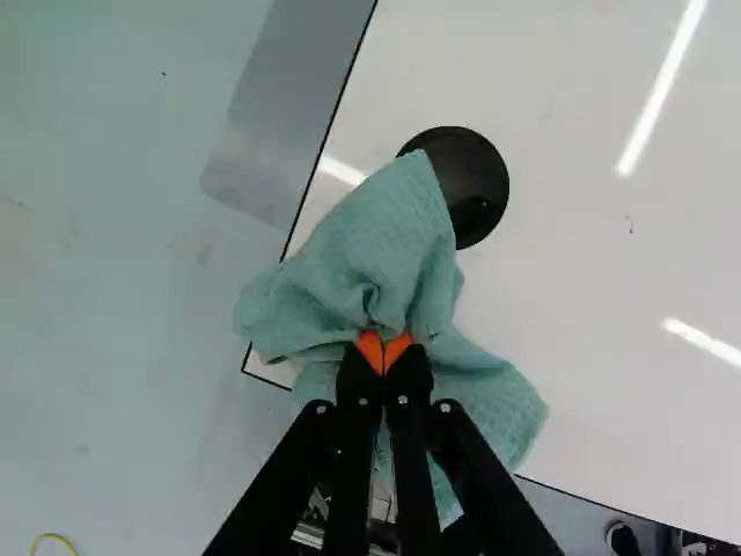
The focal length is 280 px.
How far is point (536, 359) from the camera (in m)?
0.218
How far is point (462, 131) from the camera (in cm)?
20.1
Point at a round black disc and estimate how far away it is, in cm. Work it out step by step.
Position in the image: (471, 174)
Edge pixels: (433, 129), (493, 226)
Size in the image = sqrt((493 - 433)**2 + (226 - 129)**2) = 114 px
Physical size ~ 8.4 cm
Distance from the camera = focal length * physical size / size in the image = 280 * 8.4 / 114 = 20.6 cm
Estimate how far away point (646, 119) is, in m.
0.199
